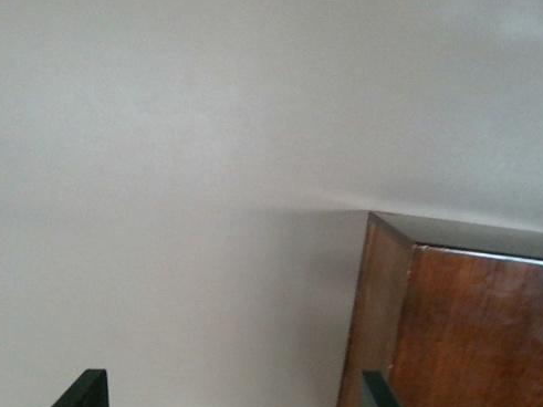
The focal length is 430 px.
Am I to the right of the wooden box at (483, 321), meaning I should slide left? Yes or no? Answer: No.
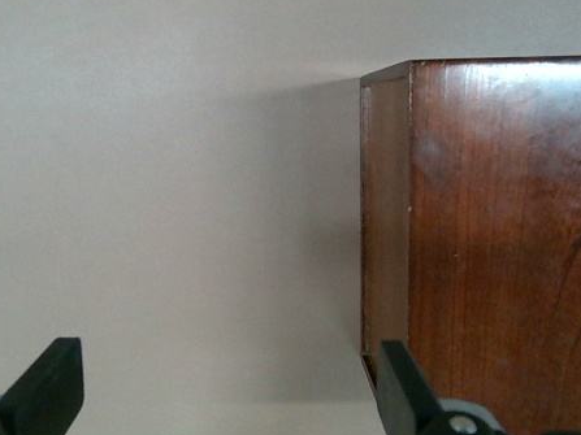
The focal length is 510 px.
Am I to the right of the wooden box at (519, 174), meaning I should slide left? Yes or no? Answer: No.
